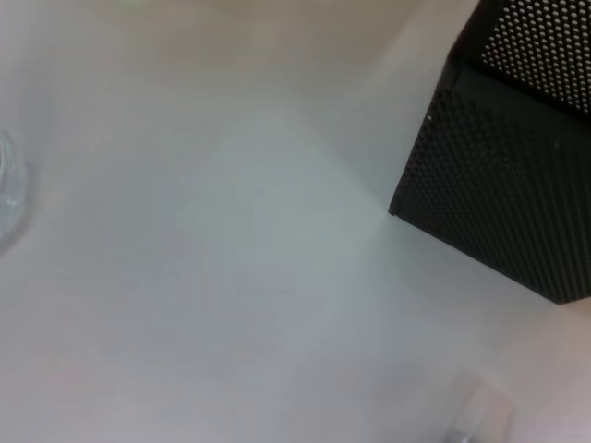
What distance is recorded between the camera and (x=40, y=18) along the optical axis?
245mm

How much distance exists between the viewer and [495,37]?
113 millimetres

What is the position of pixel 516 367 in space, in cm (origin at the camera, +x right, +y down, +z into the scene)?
(7.5, 5.1, 19.7)

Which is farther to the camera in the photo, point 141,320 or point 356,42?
point 356,42

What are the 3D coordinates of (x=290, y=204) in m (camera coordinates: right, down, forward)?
(-0.004, -0.007, 0.217)

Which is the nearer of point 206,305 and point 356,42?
point 206,305

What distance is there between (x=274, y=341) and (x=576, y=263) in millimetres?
102

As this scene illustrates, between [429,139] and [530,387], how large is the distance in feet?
0.35

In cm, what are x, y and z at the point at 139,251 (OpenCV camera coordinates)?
(-6.2, 1.1, 21.4)

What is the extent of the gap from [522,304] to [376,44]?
0.12m

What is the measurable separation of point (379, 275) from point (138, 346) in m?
0.09

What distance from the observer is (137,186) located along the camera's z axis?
0.725ft

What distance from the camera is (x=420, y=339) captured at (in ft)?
0.66

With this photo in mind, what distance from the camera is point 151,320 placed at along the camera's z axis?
0.21m

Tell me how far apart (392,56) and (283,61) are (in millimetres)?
46

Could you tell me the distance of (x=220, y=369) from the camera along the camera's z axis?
0.20 metres

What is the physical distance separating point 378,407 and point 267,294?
0.183 ft

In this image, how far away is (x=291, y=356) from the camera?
20.1 cm

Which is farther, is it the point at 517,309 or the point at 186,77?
the point at 186,77

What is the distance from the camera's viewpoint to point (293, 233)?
214 millimetres

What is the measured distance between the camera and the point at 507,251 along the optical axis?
0.18 metres
